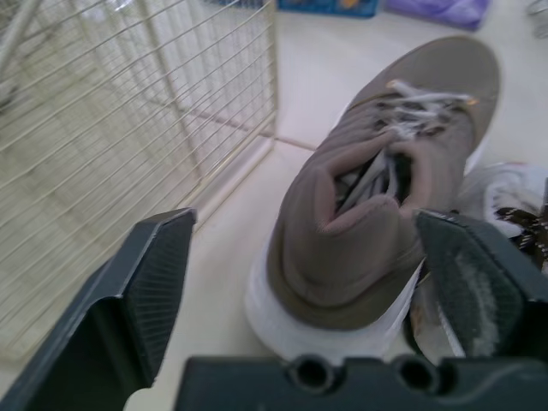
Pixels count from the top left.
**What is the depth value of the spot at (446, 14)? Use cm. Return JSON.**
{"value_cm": 33.5}

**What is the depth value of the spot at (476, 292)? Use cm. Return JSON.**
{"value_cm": 7.2}

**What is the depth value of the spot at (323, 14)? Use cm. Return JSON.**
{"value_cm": 39.5}

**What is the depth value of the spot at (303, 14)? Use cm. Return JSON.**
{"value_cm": 40.0}

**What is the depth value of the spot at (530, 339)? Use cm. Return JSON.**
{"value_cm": 6.1}

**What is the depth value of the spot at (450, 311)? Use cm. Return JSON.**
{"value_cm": 8.2}

